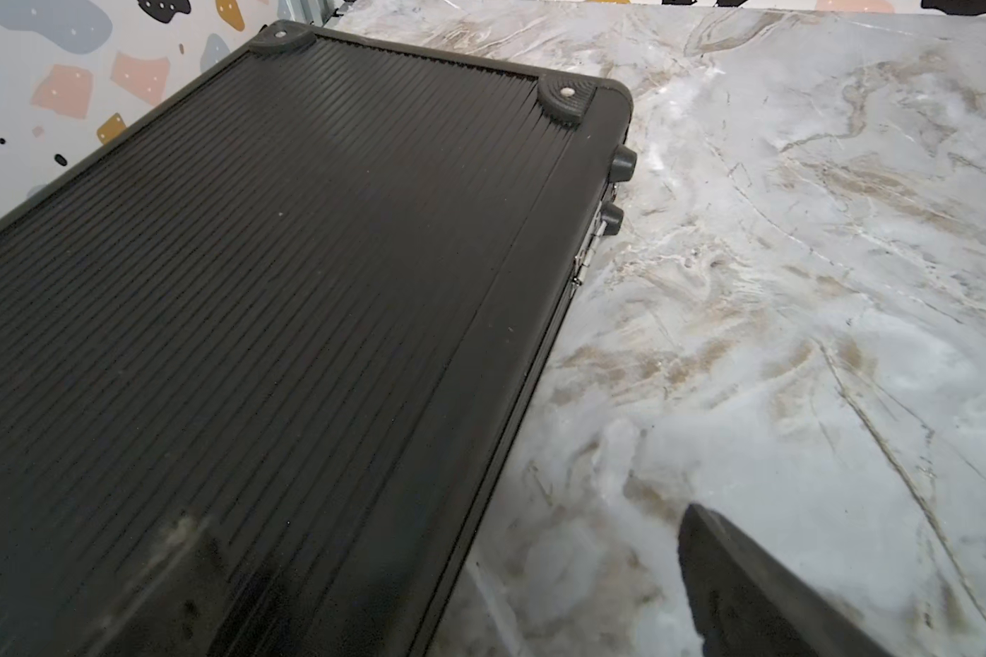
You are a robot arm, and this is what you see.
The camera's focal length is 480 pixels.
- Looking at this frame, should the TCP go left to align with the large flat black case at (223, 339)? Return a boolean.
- true
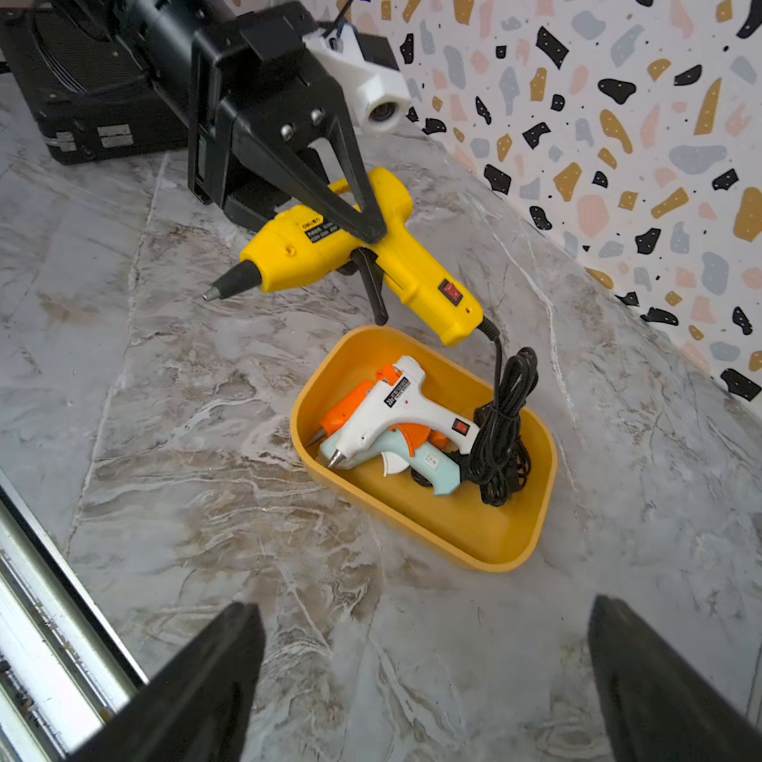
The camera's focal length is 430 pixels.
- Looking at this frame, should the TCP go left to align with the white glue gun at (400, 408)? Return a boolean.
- true
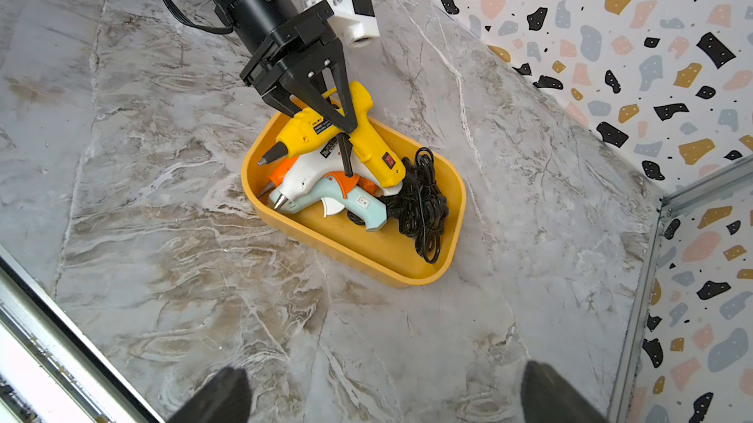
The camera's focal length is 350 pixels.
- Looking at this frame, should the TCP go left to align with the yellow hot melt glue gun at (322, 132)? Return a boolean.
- true
